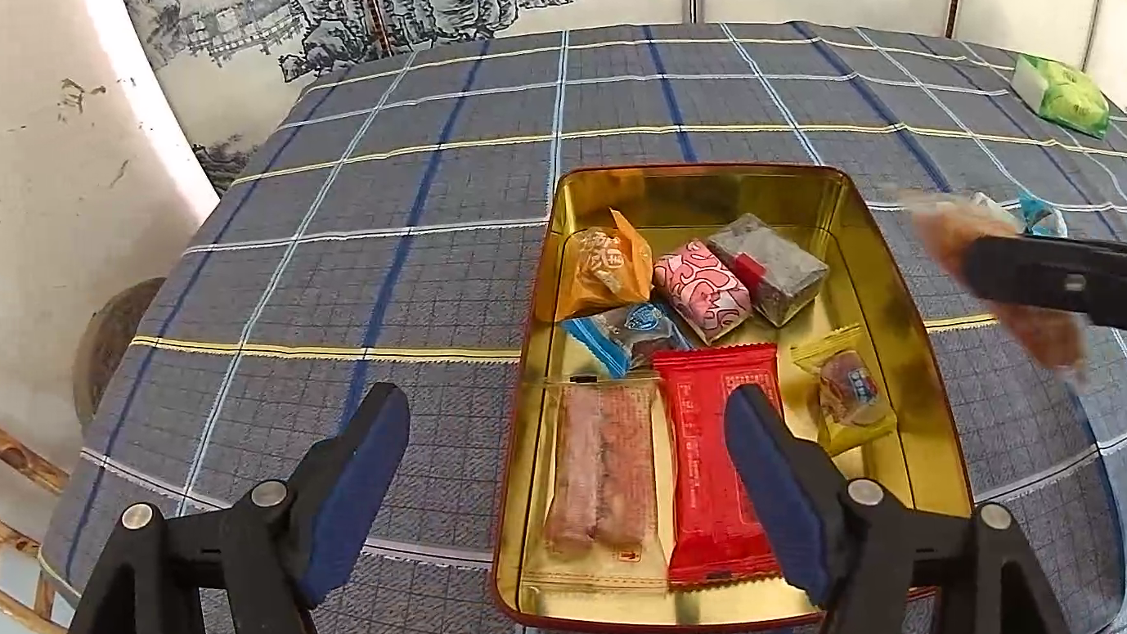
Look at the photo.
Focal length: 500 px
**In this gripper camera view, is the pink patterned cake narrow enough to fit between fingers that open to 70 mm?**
yes

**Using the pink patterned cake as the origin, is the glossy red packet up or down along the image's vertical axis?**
down

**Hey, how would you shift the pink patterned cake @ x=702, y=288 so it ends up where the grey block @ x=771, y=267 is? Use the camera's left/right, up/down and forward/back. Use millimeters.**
40 to the right; 10 up; 2 forward

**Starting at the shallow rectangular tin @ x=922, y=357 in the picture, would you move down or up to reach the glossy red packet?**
down

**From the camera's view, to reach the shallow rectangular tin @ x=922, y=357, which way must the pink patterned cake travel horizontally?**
right

